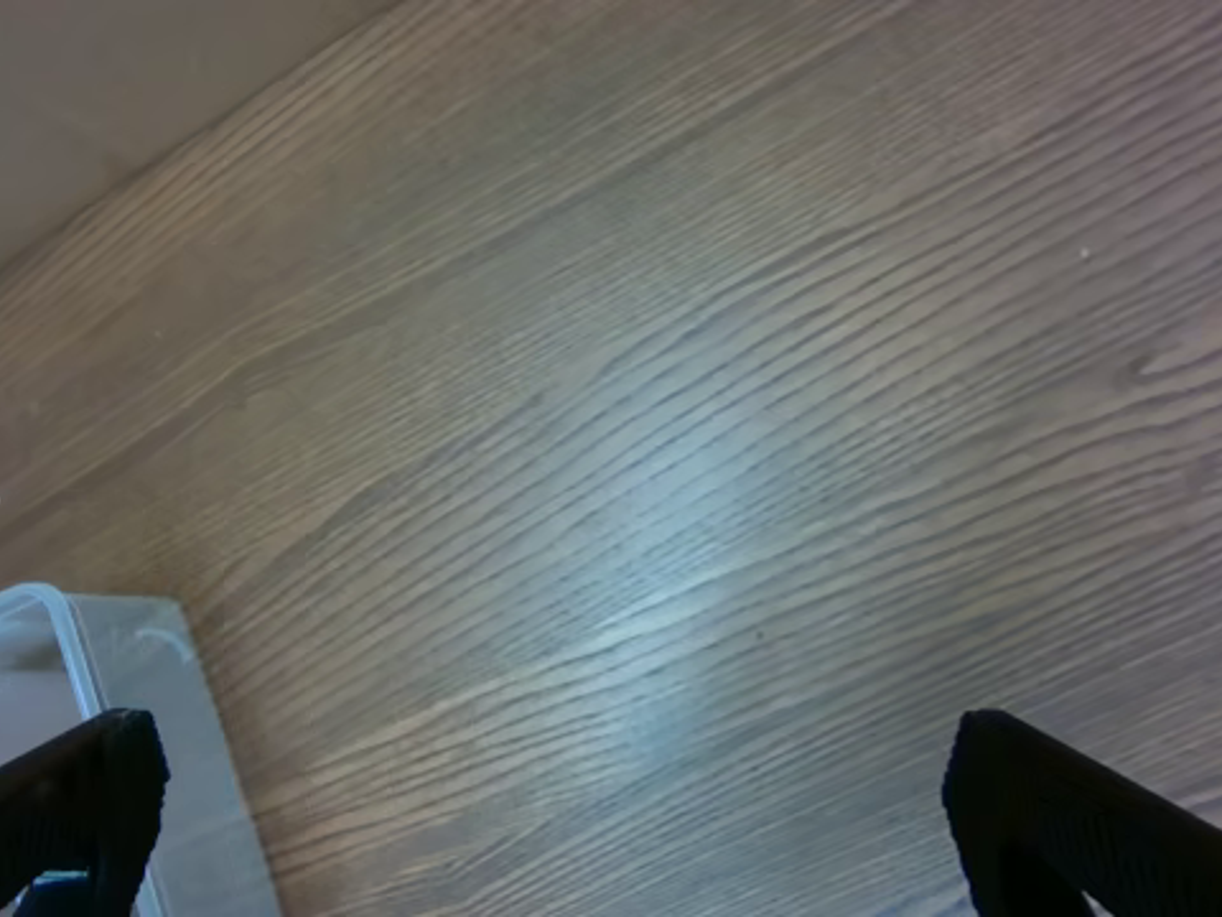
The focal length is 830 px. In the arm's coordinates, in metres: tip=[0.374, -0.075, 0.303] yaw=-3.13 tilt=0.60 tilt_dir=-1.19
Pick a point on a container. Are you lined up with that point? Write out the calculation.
Container: pixel (95, 645)
Going straight down, the gripper lands at: (702, 608)
Offset right in the picture ≈ -0.273 m
Offset up in the picture ≈ -0.019 m
Picture right, in the arm's axes = (cos(yaw), sin(yaw)) = (cos(-3.13), sin(-3.13)) = (-1.000, -0.012)
Picture up, in the arm's axes = (-sin(yaw), cos(yaw)) = (0.012, -1.000)
Move = offset right * picture right + offset up * picture up = -0.273 * (-1.000, -0.012) + (-0.019) * (0.012, -1.000) = (0.273, 0.022) m
Goal = tip + move = (0.374, -0.075) + (0.273, 0.022) = (0.647, -0.053) m
Length of the move = sqrt(0.273^2 + 0.022^2) = 0.274 m
Lined up (within 0.02 m)? 0.274 >= 0.02, so no
